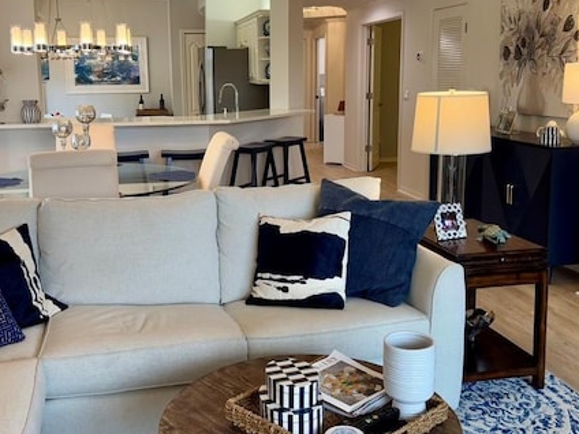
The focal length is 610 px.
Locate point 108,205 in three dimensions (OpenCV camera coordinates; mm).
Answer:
(-789, -51, 2629)

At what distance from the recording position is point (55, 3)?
8950 mm

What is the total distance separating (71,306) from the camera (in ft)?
8.28

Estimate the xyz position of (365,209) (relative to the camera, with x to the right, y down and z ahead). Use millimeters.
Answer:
(323, -34, 2642)

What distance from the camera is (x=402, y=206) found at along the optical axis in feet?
8.59

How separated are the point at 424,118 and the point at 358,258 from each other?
0.81m

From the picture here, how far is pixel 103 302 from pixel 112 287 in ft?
0.24

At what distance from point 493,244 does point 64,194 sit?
7.57 feet

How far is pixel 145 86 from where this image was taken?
9.44 meters

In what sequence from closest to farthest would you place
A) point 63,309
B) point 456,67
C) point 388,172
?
point 63,309, point 456,67, point 388,172

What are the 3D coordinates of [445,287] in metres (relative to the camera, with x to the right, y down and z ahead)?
(0.60, 0.27, 2.42)

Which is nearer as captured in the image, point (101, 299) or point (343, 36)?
point (101, 299)

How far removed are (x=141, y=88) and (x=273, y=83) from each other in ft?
11.5

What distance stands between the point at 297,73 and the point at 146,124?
2009mm

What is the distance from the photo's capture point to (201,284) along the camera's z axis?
264 cm

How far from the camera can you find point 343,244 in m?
2.56

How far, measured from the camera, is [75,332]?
2.22 m

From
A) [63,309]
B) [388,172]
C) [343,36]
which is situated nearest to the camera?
[63,309]

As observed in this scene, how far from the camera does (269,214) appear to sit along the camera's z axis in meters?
2.74

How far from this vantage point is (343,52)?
10.5m

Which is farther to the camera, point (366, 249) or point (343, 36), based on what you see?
point (343, 36)

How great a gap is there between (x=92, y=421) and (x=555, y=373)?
6.86 ft

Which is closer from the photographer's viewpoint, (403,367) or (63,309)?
(403,367)
